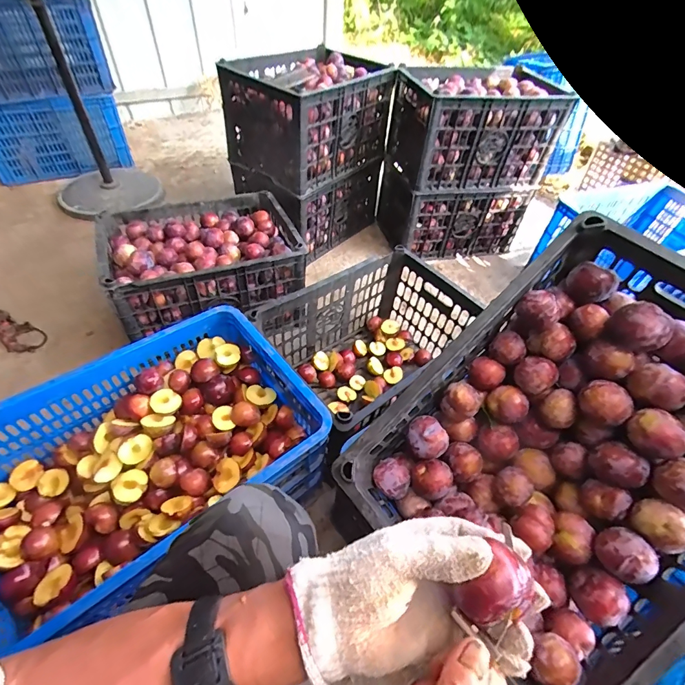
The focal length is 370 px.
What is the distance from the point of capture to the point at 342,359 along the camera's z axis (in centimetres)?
104.9

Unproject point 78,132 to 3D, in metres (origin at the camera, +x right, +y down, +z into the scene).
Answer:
(-0.986, -0.783, 1.400)

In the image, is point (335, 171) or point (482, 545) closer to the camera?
point (482, 545)

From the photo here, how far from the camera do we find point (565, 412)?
50.8 cm

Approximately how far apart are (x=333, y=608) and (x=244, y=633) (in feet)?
0.22

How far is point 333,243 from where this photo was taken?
1551mm

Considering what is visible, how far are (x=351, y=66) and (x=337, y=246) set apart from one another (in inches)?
26.35

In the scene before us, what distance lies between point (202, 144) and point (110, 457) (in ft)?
6.49

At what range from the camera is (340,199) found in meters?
1.44

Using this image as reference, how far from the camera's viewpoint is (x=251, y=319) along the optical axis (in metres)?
0.80

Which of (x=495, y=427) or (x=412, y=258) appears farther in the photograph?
(x=412, y=258)

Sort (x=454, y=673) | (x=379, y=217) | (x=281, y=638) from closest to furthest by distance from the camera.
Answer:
(x=454, y=673) < (x=281, y=638) < (x=379, y=217)

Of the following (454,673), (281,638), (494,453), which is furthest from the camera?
(494,453)

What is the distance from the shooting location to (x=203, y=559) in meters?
0.32

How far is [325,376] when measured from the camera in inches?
40.71

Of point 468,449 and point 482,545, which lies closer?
point 482,545

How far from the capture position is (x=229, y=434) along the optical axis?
2.265 ft

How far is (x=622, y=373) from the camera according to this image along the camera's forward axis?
0.48 m

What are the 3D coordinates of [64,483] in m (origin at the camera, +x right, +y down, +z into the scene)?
(-0.492, 0.250, 0.665)

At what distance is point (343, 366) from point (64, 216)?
1289 mm

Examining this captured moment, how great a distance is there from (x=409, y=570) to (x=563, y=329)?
1.369 feet

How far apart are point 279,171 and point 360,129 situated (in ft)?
1.12

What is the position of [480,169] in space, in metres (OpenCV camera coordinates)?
(0.483, -0.605, 1.311)
